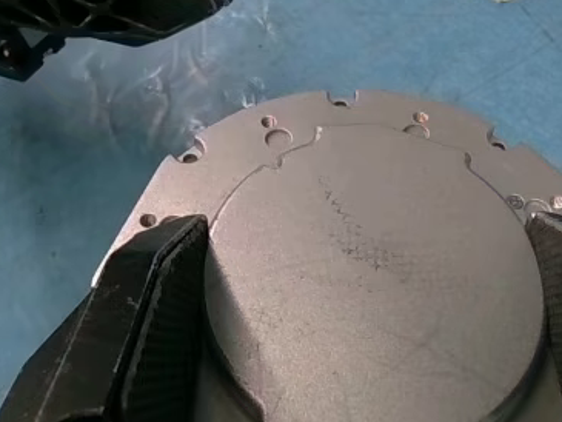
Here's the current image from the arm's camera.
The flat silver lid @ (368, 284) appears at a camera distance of 9 cm.
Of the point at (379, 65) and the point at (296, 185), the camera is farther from the point at (379, 65).
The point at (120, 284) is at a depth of 8 cm.
